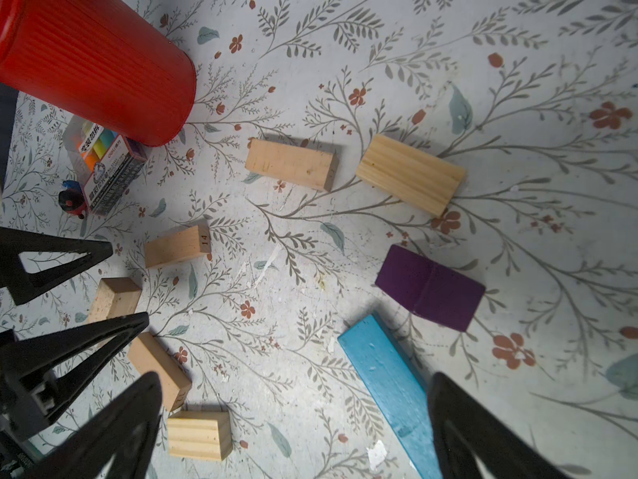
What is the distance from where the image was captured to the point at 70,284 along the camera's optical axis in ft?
1.072

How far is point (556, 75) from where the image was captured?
16.3 centimetres

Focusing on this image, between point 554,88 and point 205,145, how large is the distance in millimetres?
265

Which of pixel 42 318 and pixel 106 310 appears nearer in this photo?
pixel 106 310

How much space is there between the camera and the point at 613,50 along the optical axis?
0.510ft

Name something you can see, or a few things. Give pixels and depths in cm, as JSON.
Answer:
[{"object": "blue block", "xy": [385, 389], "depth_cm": 17.1}, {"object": "purple block", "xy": [429, 286], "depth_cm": 15.2}]

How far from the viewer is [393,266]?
18.0 centimetres

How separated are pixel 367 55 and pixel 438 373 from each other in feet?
0.669

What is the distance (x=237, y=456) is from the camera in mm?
220

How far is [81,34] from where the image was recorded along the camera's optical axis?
0.175m

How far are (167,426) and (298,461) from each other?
12.4 centimetres

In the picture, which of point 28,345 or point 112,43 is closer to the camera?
point 28,345

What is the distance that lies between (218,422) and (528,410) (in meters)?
0.209

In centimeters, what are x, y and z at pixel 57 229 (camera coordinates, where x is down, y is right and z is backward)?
(-1.3, -37.5, -35.0)

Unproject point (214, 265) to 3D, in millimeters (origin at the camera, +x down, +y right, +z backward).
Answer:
(22, -98, -242)

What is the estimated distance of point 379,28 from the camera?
20.3 cm

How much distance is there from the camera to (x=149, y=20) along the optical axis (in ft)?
1.006

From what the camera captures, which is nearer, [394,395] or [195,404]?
[394,395]
